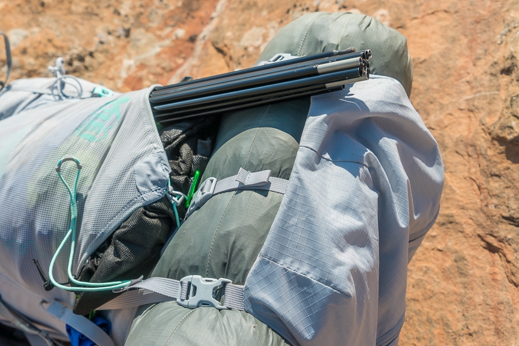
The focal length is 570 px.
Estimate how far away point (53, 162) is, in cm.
55.6
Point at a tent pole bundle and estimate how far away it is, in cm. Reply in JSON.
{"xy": [261, 85], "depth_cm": 52.2}
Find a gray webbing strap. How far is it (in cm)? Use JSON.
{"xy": [178, 294], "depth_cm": 47.7}
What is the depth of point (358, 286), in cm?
45.0
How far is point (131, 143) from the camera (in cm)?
54.3
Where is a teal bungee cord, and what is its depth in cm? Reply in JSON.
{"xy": [73, 242], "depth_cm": 52.0}
